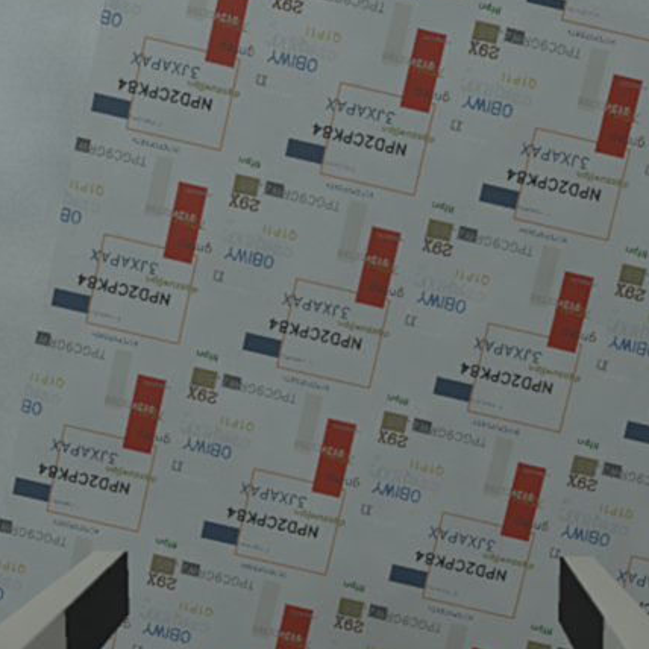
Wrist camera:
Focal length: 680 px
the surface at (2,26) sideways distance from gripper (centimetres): left: 9
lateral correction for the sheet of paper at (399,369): right
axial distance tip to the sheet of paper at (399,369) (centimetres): 5
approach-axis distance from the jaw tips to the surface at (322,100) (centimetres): 5
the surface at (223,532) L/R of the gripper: left
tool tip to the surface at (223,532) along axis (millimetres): 46
